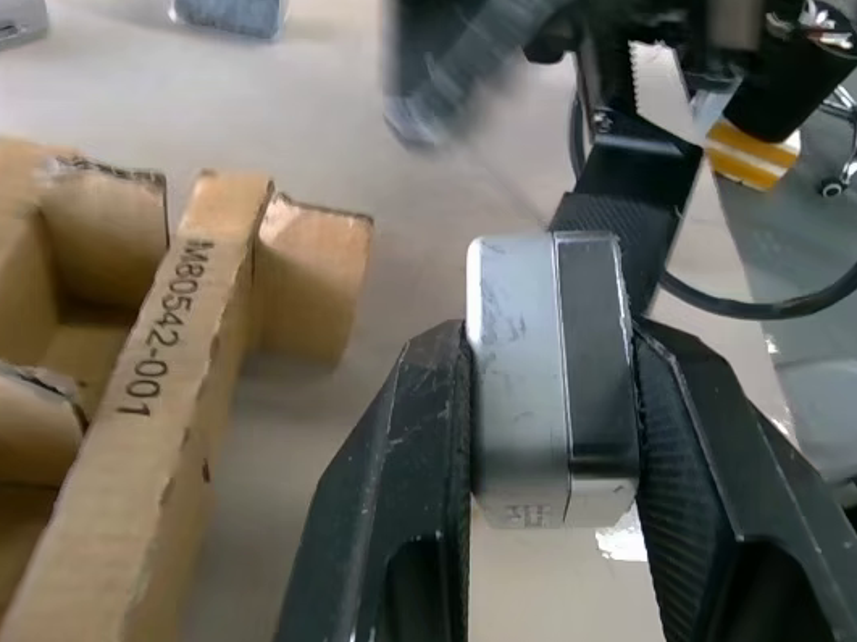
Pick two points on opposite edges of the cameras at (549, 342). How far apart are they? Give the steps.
Real size ≈ 4.1 cm
Endpoints: (545, 235), (557, 528)
Apparent size = sqrt((557 - 545)^2 + (528 - 235)^2) = 293 px
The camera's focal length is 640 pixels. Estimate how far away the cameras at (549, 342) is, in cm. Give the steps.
Distance from the camera = focal length * real size / apparent size = 640 * 4.1 / 293 = 9.0 cm
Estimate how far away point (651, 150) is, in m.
0.141
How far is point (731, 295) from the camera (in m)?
0.223
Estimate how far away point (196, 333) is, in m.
0.123
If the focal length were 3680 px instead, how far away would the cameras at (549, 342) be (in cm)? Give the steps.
Distance from the camera = focal length * real size / apparent size = 3680 * 4.1 / 293 = 51.5 cm
